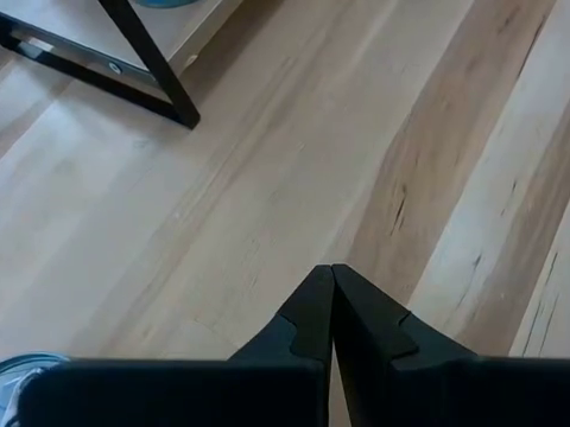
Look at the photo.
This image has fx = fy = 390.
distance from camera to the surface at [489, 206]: 17.9 cm.
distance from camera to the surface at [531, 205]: 17.5 cm.
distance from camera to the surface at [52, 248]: 21.7 cm.
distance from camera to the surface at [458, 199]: 18.3 cm.
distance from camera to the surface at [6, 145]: 25.8 cm.
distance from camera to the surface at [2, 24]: 26.7 cm.
